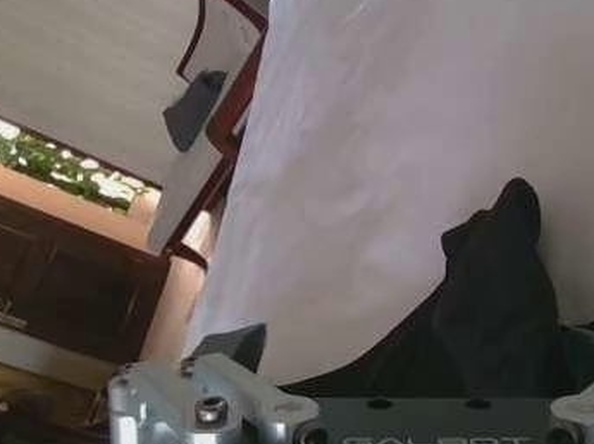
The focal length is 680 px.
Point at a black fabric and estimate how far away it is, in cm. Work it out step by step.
Position in the image: (186, 116)
Edge pixels: (172, 138), (210, 71)
Size in the image = √((210 - 172)² + (138 - 71)²) = 77 px
Actual size ≈ 42.8 cm
Depth = focal length × actual size / size in the image = 680 × 42.8 / 77 = 378.0 cm
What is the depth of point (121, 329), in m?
4.550
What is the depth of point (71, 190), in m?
4.554
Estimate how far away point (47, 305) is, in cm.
440.0
